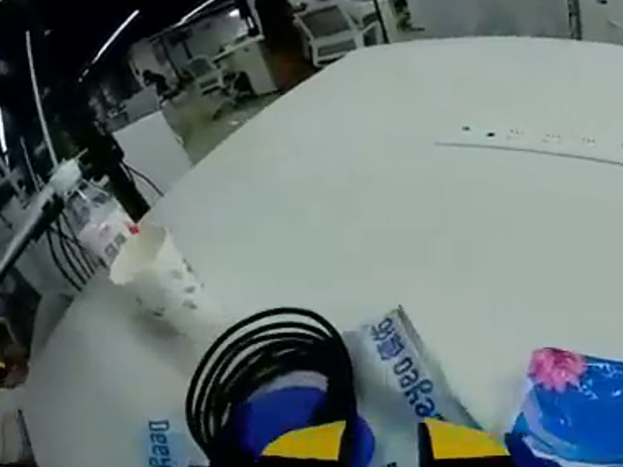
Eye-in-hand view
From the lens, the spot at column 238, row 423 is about 18.3cm away.
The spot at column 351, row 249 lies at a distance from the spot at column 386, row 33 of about 376.7cm.
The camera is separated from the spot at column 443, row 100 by 45.5cm.
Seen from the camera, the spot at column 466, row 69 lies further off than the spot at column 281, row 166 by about 7.6cm.
